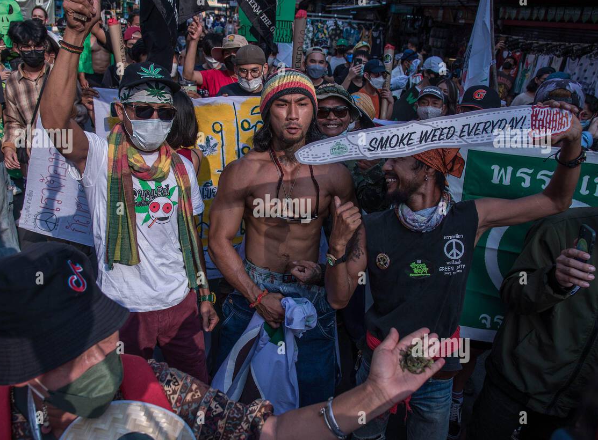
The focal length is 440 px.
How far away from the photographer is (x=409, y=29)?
20643 mm

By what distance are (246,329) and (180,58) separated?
748 centimetres

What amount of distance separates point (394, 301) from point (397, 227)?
411 mm

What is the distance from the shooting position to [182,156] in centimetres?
305

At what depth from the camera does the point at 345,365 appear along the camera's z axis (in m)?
4.01

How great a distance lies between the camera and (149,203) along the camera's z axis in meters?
2.65

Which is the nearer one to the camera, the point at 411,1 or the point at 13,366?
the point at 13,366

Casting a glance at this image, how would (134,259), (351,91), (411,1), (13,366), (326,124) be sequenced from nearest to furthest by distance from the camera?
(13,366) → (134,259) → (326,124) → (351,91) → (411,1)

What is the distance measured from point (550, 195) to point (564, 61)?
32.2 feet

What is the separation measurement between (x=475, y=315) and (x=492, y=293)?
0.20m

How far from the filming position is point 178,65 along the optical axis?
855cm

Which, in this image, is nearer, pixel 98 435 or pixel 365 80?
pixel 98 435

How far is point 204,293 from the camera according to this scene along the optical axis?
2953mm

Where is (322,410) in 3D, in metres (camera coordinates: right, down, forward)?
(0.08, 0.70, 1.59)

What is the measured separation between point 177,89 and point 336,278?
1574mm

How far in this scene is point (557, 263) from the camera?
2.22m

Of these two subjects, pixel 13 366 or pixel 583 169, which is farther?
pixel 583 169

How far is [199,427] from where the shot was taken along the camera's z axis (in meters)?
1.60

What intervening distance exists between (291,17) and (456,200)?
10.7ft

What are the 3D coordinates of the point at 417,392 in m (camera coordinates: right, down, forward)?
(0.67, 0.98, 2.50)

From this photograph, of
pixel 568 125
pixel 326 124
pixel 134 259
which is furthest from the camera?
pixel 326 124

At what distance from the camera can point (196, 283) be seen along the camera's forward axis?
2.87 metres

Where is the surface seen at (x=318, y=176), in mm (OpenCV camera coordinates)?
(132, -291, 3003)
